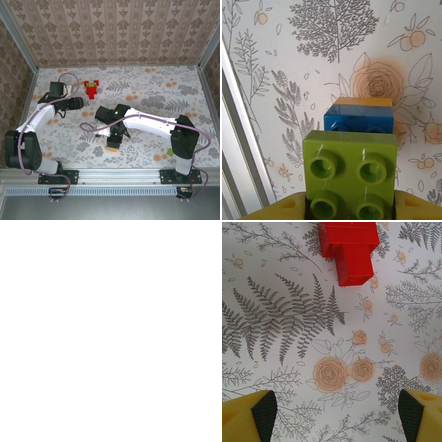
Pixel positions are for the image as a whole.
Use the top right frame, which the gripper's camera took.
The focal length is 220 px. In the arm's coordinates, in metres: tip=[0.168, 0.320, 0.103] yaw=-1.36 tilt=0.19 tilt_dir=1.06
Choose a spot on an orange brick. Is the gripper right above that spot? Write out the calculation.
Orange brick: at (364, 101)
Where the gripper would land: (349, 204)
Error right in the image ≈ 0.003 m
Error up in the image ≈ 0.034 m
Image right, in the arm's axes = (cos(yaw), sin(yaw)) = (cos(-1.36), sin(-1.36)) = (0.209, -0.978)
Image up, in the arm's axes = (-sin(yaw), cos(yaw)) = (0.978, 0.209)
Move = error right · image right + error up · image up = 0.003 · (0.209, -0.978) + 0.034 · (0.978, 0.209) = (0.034, 0.004) m
Goal = tip + move = (0.168, 0.320) + (0.034, 0.004) = (0.202, 0.324) m
Length of the move = √(0.034² + 0.004²) = 0.034 m
Lined up (within 0.02 m)? 0.034 ≥ 0.02, so no
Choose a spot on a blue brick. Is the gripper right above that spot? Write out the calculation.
Blue brick: at (359, 122)
Where the gripper would land: (349, 204)
Error right in the image ≈ 0.003 m
Error up in the image ≈ 0.031 m
Image right, in the arm's axes = (cos(yaw), sin(yaw)) = (cos(-1.36), sin(-1.36)) = (0.209, -0.978)
Image up, in the arm's axes = (-sin(yaw), cos(yaw)) = (0.978, 0.209)
Move = error right · image right + error up · image up = 0.003 · (0.209, -0.978) + 0.031 · (0.978, 0.209) = (0.031, 0.004) m
Goal = tip + move = (0.168, 0.320) + (0.031, 0.004) = (0.199, 0.324) m
Length of the move = √(0.031² + 0.004²) = 0.031 m
Lined up (within 0.02 m)? 0.031 ≥ 0.02, so no
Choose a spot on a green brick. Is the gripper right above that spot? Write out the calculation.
Green brick: at (350, 182)
Where the gripper would land: (349, 204)
Error right in the image ≈ 0.002 m
Error up in the image ≈ 0.017 m
Image right, in the arm's axes = (cos(yaw), sin(yaw)) = (cos(-1.36), sin(-1.36)) = (0.209, -0.978)
Image up, in the arm's axes = (-sin(yaw), cos(yaw)) = (0.978, 0.209)
Move = error right · image right + error up · image up = 0.002 · (0.209, -0.978) + 0.017 · (0.978, 0.209) = (0.017, 0.002) m
Goal = tip + move = (0.168, 0.320) + (0.017, 0.002) = (0.185, 0.322) m
Length of the move = √(0.017² + 0.002²) = 0.017 m
Lined up (within 0.02 m)? 0.017 < 0.02, so yes
